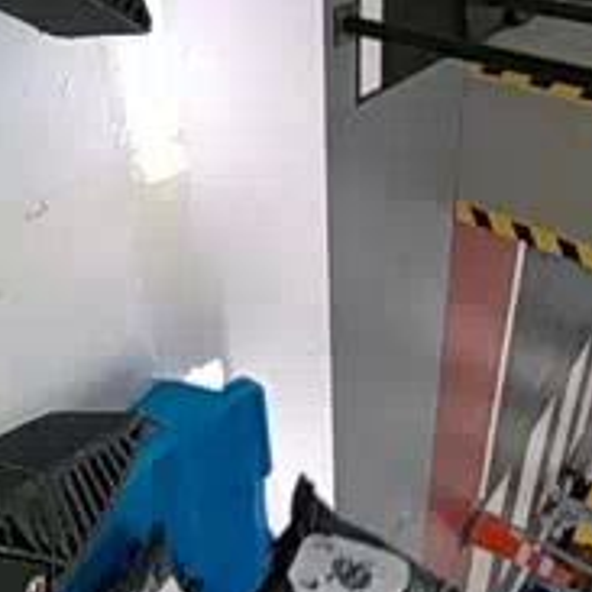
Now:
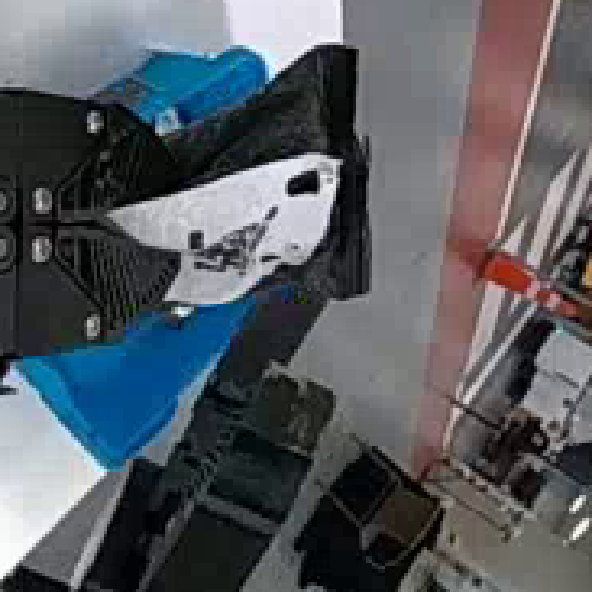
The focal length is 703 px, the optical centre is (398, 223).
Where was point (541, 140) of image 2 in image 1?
[519, 385]
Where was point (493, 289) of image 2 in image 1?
[480, 556]
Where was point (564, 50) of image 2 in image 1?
[531, 301]
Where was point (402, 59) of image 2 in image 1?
[377, 322]
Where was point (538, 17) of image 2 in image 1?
[504, 274]
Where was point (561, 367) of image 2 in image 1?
out of view
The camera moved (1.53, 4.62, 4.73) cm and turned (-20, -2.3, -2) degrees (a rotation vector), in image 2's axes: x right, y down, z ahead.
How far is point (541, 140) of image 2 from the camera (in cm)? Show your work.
In image 1: (519, 385)
Lens distortion: small
Corrected for the turn = (519, 385) rotated by (20, 2.3, 2) degrees = (545, 141)
Parallax in x = 545 - 541 = 4 px, too small to triangulate
Depth by eye: about 493.8 cm
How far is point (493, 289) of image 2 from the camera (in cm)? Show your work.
In image 1: (480, 556)
Lens distortion: small
Corrected for the turn = (480, 556) rotated by (20, 2.3, 2) degrees = (493, 292)
Parallax in y = 292 - 289 = 3 px, too small to triangulate
Depth by eye: about 628.0 cm
